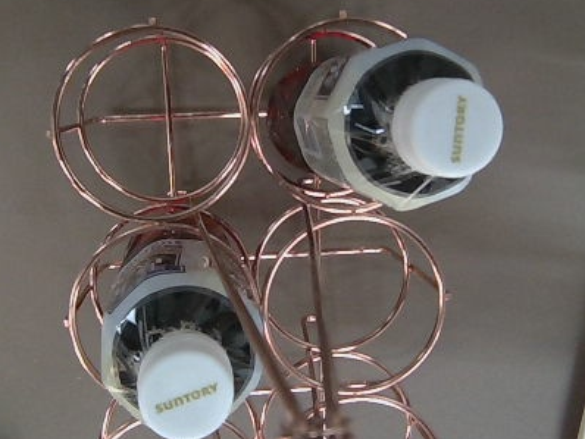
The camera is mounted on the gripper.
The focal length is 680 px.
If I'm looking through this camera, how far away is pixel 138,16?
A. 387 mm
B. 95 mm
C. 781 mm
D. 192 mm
A
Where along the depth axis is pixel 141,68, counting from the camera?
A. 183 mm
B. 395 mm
B
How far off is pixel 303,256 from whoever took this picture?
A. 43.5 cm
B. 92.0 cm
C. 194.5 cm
A
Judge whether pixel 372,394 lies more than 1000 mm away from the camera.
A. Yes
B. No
B
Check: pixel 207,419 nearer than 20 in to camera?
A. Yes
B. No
A
